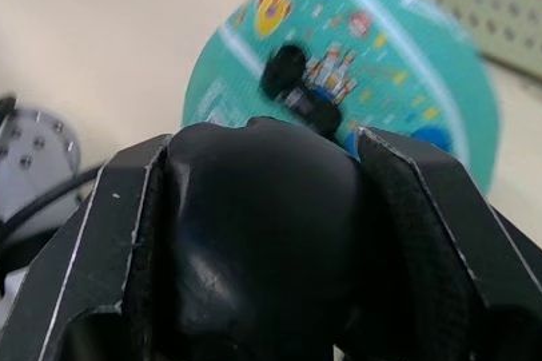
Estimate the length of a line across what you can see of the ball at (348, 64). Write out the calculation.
Physical size ≈ 14.6 cm
Edge pixels: (214, 34), (496, 99)
Apparent size = √((496 - 214)² + (99 - 34)²) = 289 px
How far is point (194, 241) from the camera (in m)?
0.068
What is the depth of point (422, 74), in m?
0.230
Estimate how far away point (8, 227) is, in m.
0.217
